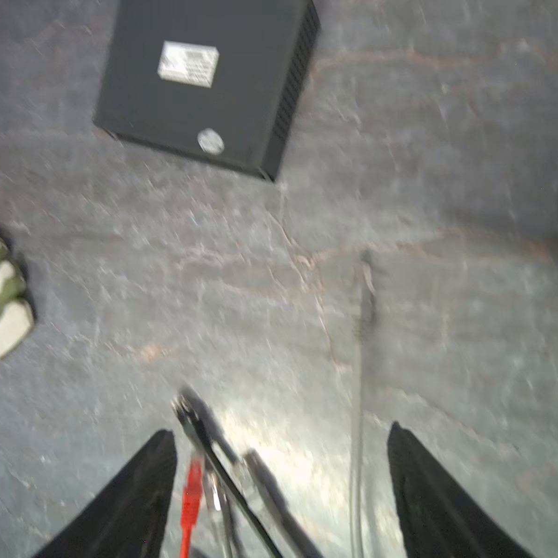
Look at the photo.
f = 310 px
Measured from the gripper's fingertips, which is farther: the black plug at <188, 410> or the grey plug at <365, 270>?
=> The black plug
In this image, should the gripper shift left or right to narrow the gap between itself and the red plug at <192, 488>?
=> Left
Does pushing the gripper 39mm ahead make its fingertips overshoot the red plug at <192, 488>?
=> Nope
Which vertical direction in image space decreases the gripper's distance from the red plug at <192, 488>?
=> Down
